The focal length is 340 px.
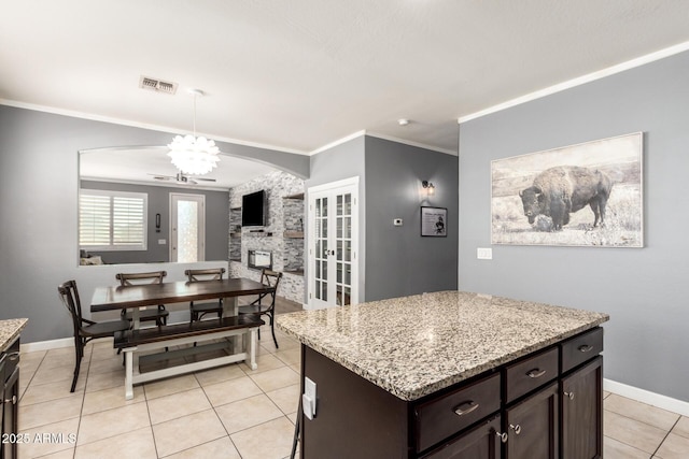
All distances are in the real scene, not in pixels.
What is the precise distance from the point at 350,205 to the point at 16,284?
387cm

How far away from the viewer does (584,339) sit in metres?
1.63

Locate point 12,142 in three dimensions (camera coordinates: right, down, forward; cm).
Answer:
(-349, -92, 361)

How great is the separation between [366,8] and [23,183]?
13.1 feet

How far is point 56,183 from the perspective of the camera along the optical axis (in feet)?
12.5

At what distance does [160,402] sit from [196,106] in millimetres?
2878

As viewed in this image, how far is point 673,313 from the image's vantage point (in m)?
2.50

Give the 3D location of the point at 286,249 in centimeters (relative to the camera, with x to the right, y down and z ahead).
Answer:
(-114, 40, 678)

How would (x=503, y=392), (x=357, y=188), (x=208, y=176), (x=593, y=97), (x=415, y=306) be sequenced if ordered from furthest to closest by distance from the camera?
(x=208, y=176) → (x=357, y=188) → (x=593, y=97) → (x=415, y=306) → (x=503, y=392)

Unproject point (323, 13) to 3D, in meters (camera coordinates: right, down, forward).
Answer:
(-0.13, -1.38, 2.18)

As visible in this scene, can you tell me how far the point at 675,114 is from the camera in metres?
2.52

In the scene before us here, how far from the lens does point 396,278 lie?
16.0 ft

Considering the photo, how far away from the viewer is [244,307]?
404 centimetres

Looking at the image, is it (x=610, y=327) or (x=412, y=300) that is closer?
(x=412, y=300)

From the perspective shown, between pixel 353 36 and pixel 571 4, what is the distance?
1351 millimetres

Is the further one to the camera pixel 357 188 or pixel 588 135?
pixel 357 188

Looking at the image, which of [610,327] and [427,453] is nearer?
[427,453]

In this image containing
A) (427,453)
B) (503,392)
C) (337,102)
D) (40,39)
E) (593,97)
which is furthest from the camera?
(337,102)

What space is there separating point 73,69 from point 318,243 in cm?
365

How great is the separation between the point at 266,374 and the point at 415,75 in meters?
3.02

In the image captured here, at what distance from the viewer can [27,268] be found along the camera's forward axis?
12.1 ft

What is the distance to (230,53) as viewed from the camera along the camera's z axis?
8.66ft

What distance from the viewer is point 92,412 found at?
2.47m
